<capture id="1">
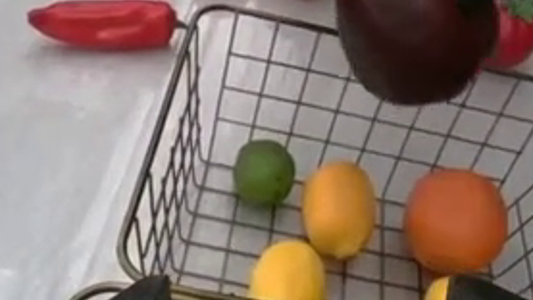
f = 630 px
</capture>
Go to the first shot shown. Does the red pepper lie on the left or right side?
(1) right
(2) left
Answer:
(2)
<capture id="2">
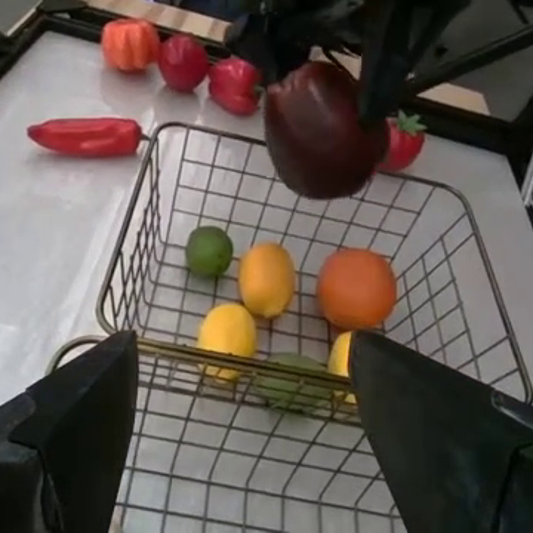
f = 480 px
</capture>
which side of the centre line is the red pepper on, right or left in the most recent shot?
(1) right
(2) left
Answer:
(2)
